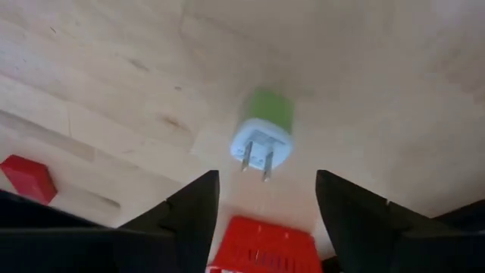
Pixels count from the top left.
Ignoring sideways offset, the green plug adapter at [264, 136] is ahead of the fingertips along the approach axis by 3 centimetres.
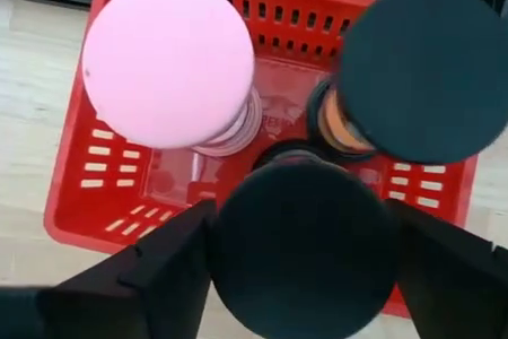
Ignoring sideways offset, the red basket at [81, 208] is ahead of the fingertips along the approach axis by 3 centimetres.
